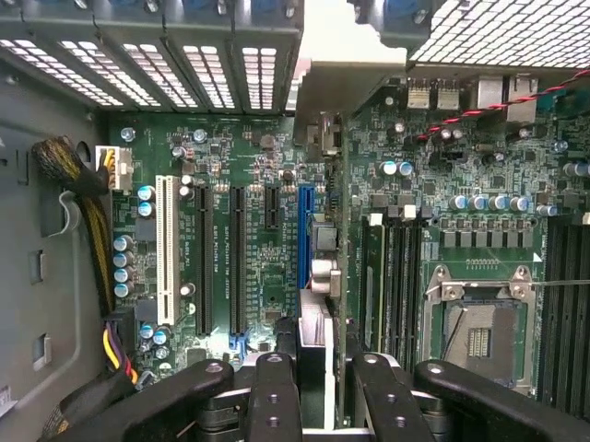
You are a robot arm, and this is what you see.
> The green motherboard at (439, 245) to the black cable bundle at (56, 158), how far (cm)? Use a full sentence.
distance from the green motherboard at (439, 245) to the black cable bundle at (56, 158) is roughly 21.1 cm
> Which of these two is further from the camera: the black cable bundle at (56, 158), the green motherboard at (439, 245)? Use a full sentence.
Between the black cable bundle at (56, 158) and the green motherboard at (439, 245), the object deeper in the scene is the green motherboard.
